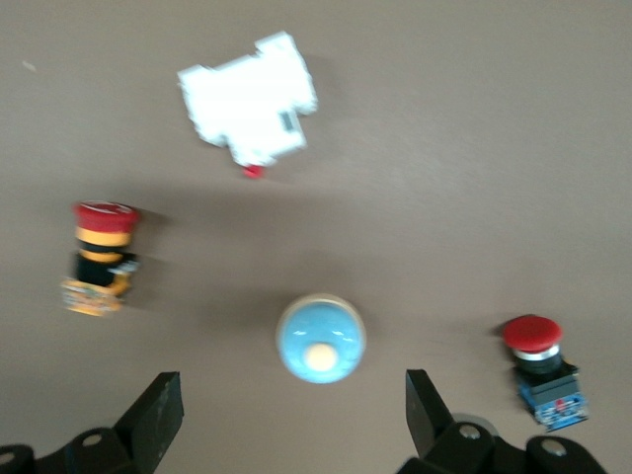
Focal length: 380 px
Quick check: fingertips to the bell near <320, 337>, along the approach axis, how far?
102 millimetres forward.

From the jaws, how far left or right is the red push button near <540, 371>?
That's 173 millimetres right.

How much does the wrist need to advance for the fingertips to be even with the red push button near <540, 371>?
104 millimetres forward.

How far across, left or right, is the bell near <320, 337> from the jaws?
For the bell near <320, 337>: 13 millimetres right.

